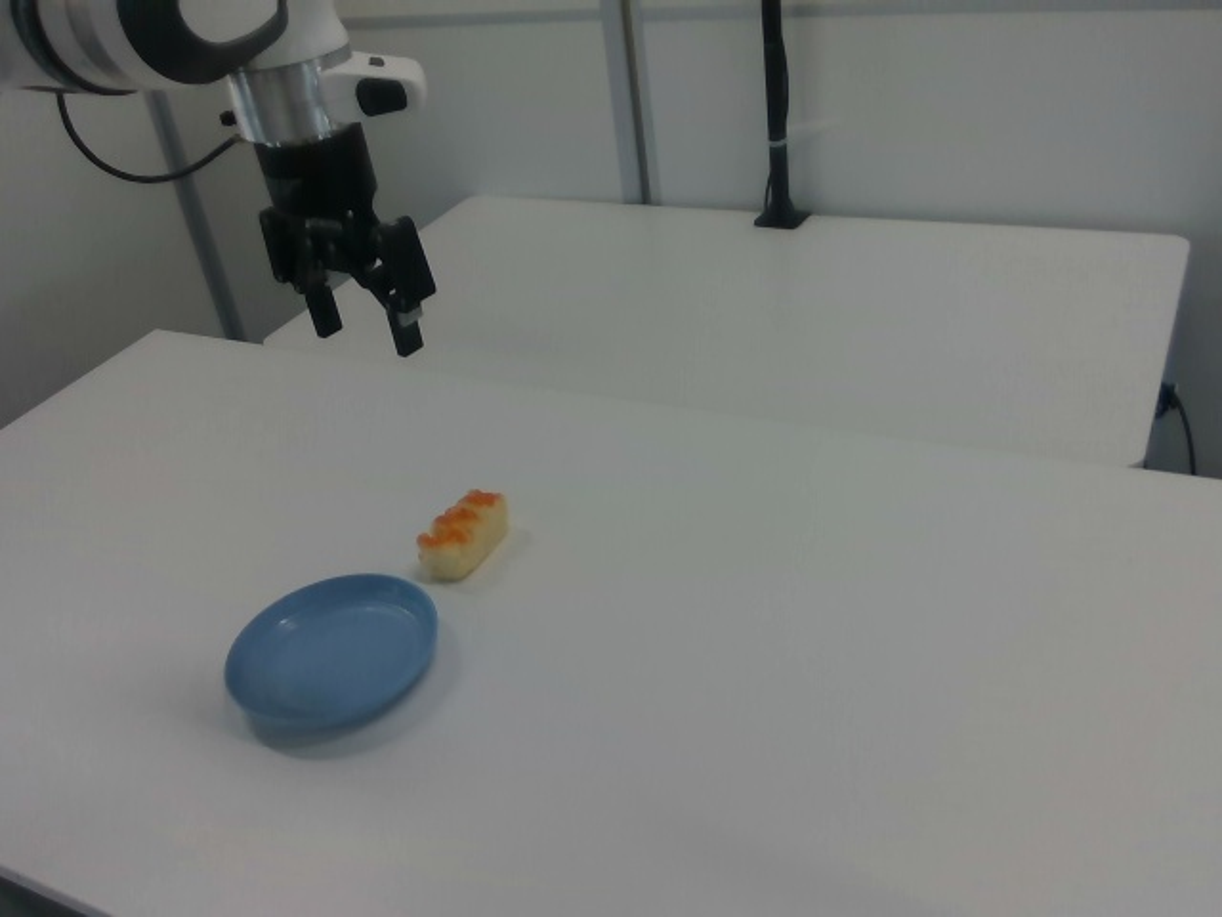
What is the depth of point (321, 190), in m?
0.794
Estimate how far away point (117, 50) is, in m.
0.661
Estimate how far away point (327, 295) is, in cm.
90.6
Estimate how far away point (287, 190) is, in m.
0.796
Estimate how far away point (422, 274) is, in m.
0.825
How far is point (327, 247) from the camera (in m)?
0.831
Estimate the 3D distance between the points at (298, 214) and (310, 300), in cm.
10.4
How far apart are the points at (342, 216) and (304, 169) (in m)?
0.044
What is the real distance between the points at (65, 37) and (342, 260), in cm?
22.6
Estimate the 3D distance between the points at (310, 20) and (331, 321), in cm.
24.4
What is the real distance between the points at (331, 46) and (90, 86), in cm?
15.3
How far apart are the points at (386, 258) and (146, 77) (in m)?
0.194
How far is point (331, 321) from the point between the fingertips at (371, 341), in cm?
4.5
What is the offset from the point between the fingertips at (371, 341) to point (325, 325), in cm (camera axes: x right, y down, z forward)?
-4.0, -1.4, 1.7
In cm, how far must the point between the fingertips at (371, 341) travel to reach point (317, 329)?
4.9
